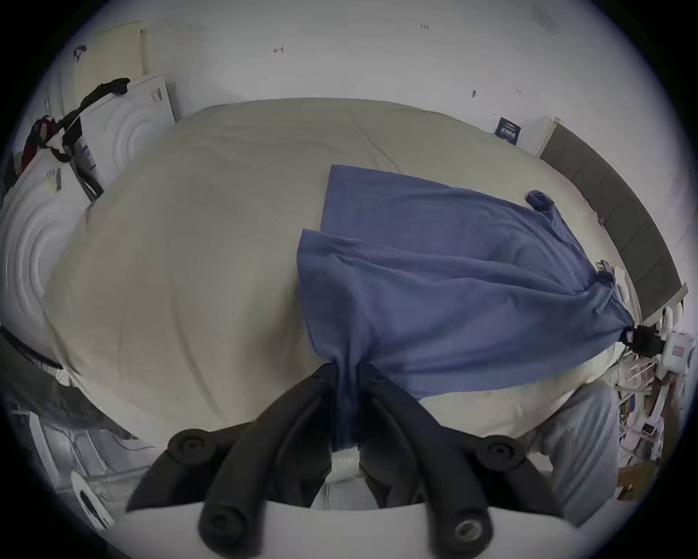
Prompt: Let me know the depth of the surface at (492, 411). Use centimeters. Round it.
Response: 14 cm

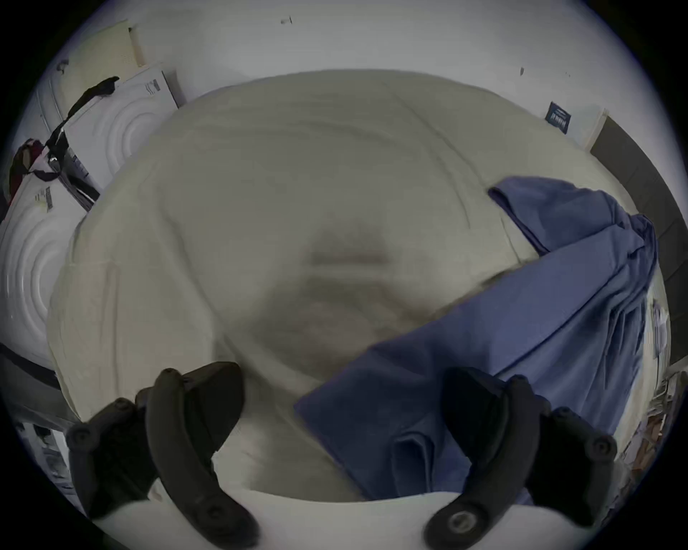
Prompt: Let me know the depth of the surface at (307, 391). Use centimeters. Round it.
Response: 8 cm

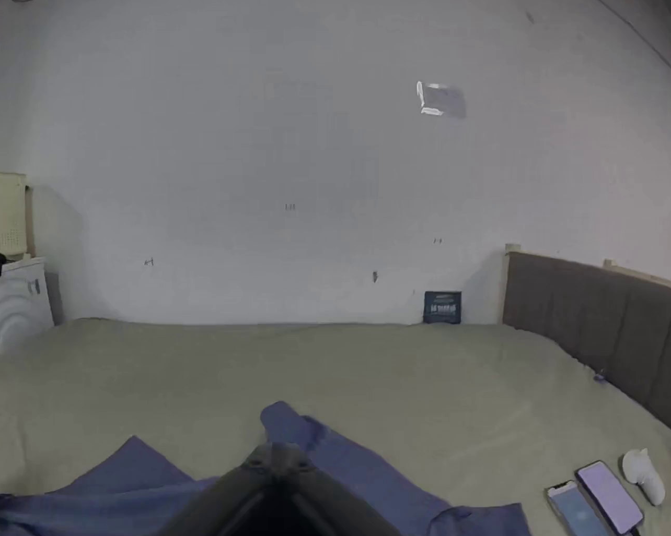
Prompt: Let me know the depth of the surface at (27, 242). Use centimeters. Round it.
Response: 101 cm

